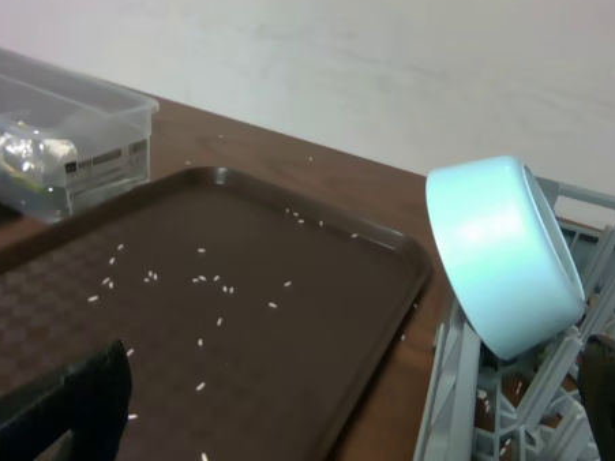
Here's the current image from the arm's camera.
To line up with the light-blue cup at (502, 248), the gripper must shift right.
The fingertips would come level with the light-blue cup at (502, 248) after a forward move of 105 millimeters.
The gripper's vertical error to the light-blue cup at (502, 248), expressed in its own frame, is 27 millimeters down.
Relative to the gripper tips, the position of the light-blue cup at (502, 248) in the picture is higher.
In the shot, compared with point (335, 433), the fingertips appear higher.
